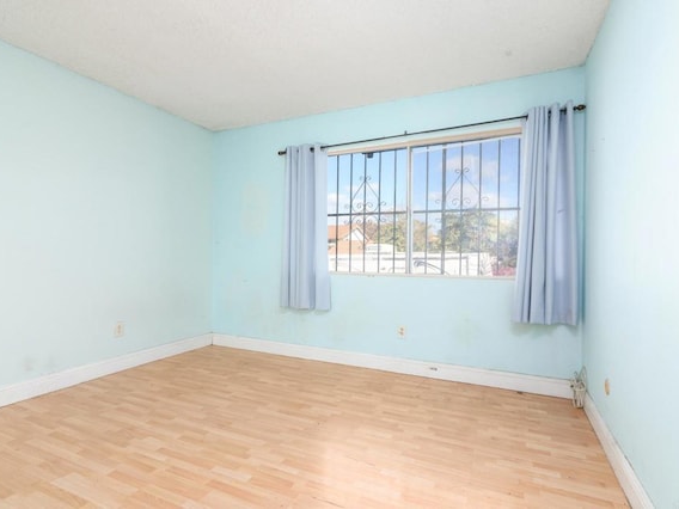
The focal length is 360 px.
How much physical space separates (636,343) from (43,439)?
301 cm

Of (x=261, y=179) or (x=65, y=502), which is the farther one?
(x=261, y=179)

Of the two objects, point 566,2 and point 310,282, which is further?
point 310,282

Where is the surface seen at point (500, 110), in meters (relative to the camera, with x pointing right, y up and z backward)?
(1.29, 1.16, -2.97)

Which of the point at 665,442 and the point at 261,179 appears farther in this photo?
the point at 261,179

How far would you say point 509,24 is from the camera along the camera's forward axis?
7.42 ft

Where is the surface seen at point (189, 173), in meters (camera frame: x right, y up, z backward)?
(-1.64, 0.88, -3.90)

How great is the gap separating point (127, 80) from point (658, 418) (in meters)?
3.91

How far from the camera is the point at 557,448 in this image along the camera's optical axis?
1984mm

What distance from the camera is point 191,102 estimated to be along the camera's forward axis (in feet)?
11.1

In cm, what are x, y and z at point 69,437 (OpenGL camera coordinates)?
(-150, -102, -197)

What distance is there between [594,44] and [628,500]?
2579mm

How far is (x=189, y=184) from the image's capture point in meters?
3.90

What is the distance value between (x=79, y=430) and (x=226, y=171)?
9.49 feet

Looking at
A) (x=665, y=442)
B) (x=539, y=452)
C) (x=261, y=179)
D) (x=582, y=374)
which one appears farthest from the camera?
(x=261, y=179)

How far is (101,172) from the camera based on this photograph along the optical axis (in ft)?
9.87

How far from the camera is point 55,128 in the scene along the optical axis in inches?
105

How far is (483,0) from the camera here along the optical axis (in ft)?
6.74

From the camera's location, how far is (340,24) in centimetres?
225

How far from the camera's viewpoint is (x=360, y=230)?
11.7ft

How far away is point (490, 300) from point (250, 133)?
9.86 ft

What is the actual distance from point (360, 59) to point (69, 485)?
2.99 meters

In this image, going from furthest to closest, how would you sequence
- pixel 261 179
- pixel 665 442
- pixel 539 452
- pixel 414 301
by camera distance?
pixel 261 179, pixel 414 301, pixel 539 452, pixel 665 442
